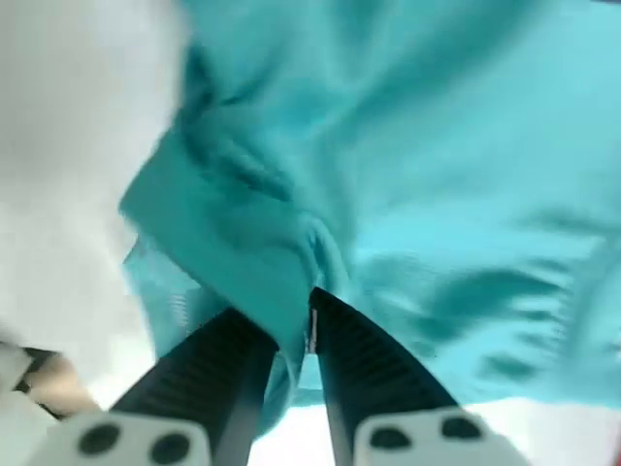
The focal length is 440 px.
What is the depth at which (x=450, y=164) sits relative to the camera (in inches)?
5.25

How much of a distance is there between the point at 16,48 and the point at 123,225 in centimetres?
6.0

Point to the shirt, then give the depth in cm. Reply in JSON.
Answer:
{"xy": [436, 174], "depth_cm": 13.4}

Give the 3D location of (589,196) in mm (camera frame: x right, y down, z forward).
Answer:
(85, -12, 137)

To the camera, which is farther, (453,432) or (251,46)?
(251,46)

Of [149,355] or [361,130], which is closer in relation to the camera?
[361,130]

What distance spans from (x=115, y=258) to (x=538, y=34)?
14.9 cm

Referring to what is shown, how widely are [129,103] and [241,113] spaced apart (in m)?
0.034

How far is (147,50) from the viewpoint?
12.5 cm

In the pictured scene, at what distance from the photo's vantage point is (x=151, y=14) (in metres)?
0.121

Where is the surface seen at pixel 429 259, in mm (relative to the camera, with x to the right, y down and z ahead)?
(38, 9, 149)

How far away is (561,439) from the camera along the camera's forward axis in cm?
18.6

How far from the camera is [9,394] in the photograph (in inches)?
6.31

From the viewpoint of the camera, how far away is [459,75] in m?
0.123

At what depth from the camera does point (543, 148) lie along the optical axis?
132 millimetres

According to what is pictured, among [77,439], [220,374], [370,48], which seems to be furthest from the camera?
[370,48]

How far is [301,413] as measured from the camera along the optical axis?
7.27 inches

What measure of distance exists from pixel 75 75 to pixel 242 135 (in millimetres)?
52
